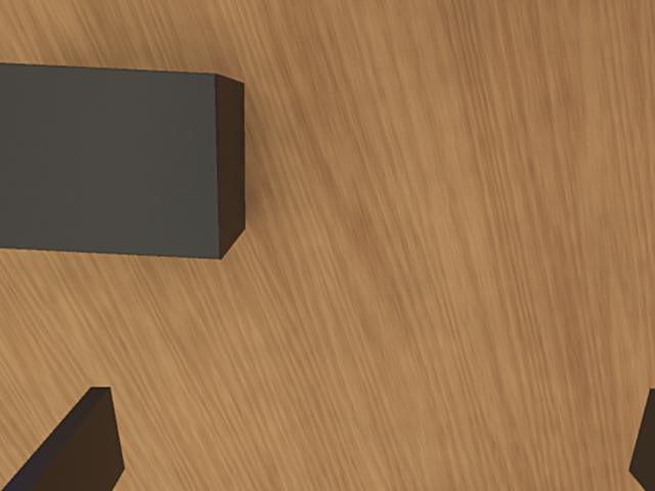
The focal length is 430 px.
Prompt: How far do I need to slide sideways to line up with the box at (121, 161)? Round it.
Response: Left by 9 cm

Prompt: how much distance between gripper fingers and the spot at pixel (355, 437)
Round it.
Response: 20 cm

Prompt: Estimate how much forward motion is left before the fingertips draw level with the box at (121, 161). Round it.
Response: 10 cm

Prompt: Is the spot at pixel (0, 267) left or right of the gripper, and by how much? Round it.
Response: Left by 19 cm

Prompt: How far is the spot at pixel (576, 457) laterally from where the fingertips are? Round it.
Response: Right by 15 cm

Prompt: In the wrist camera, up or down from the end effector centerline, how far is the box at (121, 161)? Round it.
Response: Up by 4 cm

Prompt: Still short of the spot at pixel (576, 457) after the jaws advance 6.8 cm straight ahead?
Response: Yes

